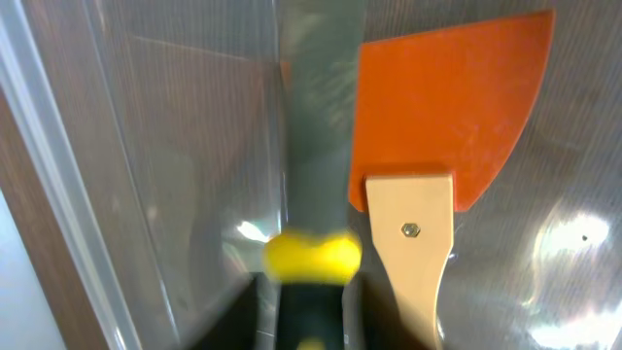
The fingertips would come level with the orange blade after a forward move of 4 centimeters.
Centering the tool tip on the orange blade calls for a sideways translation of 5 centimeters right.
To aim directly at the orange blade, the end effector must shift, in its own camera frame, up.
